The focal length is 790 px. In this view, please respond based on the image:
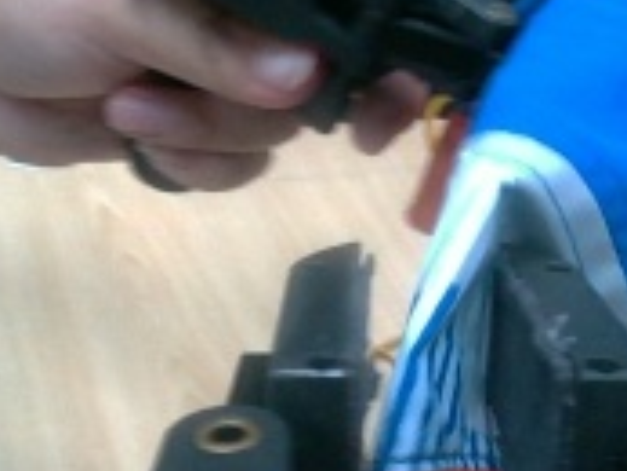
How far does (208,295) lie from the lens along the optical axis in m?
0.51

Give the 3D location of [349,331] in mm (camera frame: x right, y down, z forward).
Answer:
(4, 10, 83)

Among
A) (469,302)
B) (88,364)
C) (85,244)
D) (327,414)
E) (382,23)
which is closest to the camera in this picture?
(327,414)

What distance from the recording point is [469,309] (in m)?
0.10

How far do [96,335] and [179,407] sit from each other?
7.2cm

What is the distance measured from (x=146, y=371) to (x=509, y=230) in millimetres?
361

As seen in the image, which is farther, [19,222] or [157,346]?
[19,222]

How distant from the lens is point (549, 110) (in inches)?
5.02

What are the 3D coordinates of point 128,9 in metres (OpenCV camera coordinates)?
(-0.040, -0.050, 0.178)

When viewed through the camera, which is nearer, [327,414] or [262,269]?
[327,414]

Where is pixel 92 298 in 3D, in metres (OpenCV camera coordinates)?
(-0.135, 0.040, 0.490)

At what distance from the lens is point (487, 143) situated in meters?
0.12

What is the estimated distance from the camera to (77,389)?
431mm

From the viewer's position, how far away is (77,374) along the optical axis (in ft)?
1.44

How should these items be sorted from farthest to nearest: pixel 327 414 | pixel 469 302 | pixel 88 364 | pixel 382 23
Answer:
pixel 88 364, pixel 382 23, pixel 469 302, pixel 327 414

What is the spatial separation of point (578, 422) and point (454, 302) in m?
0.02

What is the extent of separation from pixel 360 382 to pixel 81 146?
16.8 centimetres

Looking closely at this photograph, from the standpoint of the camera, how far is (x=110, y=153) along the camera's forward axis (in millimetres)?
229

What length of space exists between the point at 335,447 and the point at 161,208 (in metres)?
0.52

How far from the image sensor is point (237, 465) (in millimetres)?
66

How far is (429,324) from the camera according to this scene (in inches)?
3.57

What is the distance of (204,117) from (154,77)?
1.6cm

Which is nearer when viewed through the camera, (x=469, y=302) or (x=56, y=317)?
(x=469, y=302)
